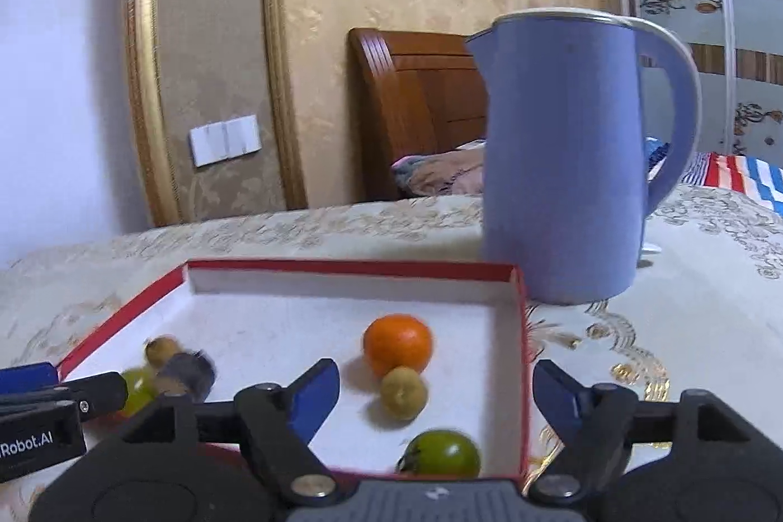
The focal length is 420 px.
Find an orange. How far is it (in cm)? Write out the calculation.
Pixel: (396, 340)
Opposite edges: (363, 349), (432, 339)
Span in pixels = sqrt((432 - 363)^2 + (349 - 339)^2) = 70 px
True span ≈ 4.2 cm
Depth = focal length * true span / span in pixels = 420 * 4.2 / 70 = 25.2 cm
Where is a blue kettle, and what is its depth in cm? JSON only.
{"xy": [570, 198], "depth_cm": 30.8}
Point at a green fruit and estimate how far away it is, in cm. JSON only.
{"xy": [436, 451], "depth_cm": 16.9}
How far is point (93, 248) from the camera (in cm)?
54.7
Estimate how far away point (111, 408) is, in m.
0.155
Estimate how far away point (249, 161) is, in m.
0.954
